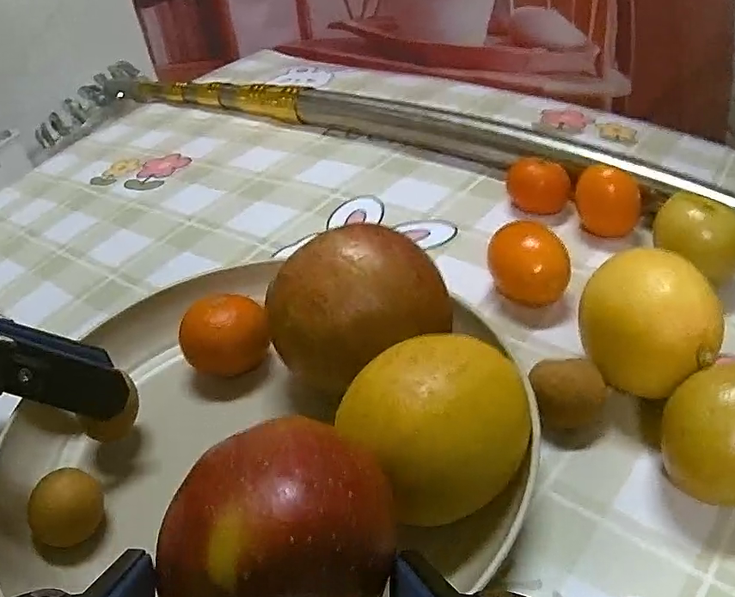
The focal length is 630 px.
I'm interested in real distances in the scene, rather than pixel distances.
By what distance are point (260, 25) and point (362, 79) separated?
353 millimetres

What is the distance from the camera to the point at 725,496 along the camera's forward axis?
178mm

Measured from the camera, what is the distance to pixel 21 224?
44.4 cm

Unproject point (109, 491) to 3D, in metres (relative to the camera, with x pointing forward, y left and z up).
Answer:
(0.224, 0.099, -0.073)

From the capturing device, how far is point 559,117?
0.47 metres

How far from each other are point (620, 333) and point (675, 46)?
0.52m

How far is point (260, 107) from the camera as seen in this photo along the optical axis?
1.695 ft

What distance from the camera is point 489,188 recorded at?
38.2cm

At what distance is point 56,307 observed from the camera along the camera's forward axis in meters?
0.34

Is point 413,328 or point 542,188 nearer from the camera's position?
point 413,328

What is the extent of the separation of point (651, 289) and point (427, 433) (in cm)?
10.6

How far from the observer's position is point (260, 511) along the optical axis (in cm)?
11.9

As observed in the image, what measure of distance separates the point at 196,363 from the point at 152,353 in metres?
0.04

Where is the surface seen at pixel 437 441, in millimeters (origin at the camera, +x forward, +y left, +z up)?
(179, -20, -40)

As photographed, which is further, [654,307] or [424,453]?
[654,307]

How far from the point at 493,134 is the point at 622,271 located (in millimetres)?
184

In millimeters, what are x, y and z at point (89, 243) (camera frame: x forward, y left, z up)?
(398, 182, 41)

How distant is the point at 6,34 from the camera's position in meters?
1.21

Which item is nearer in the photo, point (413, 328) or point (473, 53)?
point (413, 328)

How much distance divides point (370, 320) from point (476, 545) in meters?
0.08

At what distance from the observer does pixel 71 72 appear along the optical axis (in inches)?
48.70

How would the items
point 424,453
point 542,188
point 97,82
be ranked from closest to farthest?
point 424,453 < point 542,188 < point 97,82

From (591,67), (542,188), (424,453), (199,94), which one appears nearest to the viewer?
(424,453)
